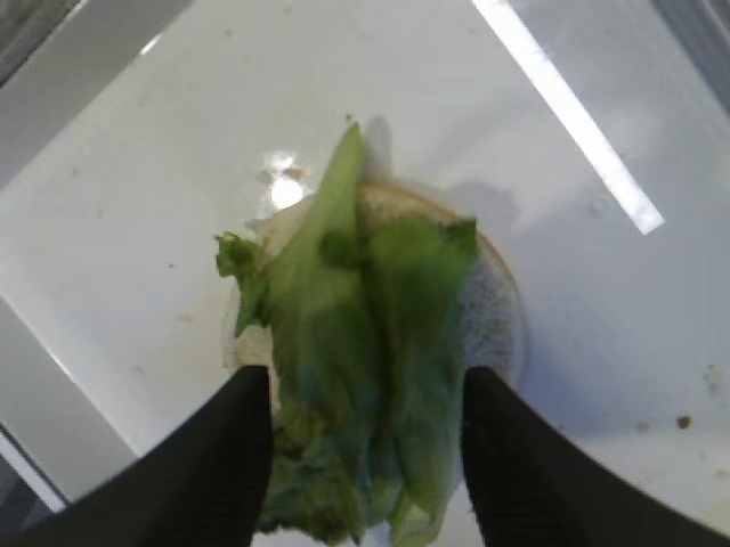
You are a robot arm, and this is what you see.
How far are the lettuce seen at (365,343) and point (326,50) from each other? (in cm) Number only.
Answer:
8.4
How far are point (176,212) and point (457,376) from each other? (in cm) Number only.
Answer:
10.1
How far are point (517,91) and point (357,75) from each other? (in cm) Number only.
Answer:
4.5
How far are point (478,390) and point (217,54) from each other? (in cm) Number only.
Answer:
12.1
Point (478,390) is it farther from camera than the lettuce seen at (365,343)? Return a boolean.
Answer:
False
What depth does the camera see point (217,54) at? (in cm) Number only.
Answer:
16.3
